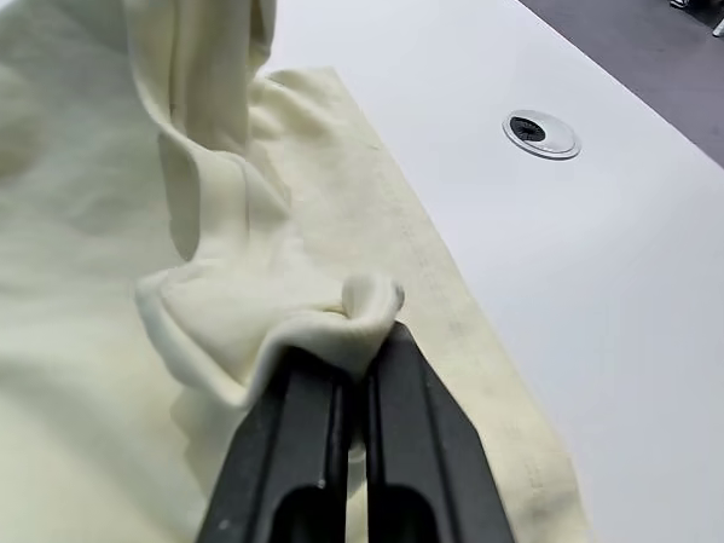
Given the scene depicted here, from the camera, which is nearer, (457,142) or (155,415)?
(155,415)

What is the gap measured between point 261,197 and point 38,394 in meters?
0.120

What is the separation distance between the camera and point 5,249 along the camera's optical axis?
0.498 feet

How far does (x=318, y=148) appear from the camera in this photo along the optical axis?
229 millimetres

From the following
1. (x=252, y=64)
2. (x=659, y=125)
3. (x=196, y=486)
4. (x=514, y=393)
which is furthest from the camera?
(x=659, y=125)

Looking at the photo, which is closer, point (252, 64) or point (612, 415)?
point (612, 415)

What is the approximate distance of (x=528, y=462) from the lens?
131 millimetres

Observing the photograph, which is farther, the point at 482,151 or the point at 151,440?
the point at 482,151

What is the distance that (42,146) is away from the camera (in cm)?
17.4

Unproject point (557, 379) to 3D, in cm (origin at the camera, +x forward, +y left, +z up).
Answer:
(16.4, -8.9, -4.9)

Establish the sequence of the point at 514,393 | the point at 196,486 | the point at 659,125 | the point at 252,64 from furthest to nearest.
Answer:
1. the point at 659,125
2. the point at 252,64
3. the point at 514,393
4. the point at 196,486

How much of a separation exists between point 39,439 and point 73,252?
0.260 feet

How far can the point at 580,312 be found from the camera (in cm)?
19.0

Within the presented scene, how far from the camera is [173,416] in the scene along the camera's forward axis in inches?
4.65

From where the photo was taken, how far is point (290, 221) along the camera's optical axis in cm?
19.0

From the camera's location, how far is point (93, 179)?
17.3cm

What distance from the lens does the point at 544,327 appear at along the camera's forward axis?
181mm

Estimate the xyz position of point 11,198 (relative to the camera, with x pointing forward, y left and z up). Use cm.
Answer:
(16.4, 15.6, 3.2)

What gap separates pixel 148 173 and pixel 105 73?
0.050 m

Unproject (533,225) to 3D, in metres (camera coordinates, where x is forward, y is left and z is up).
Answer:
(0.225, -0.103, 0.027)

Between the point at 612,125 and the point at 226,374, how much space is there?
0.355 meters

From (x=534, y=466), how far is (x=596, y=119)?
0.978ft

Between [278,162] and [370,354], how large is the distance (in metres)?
0.176
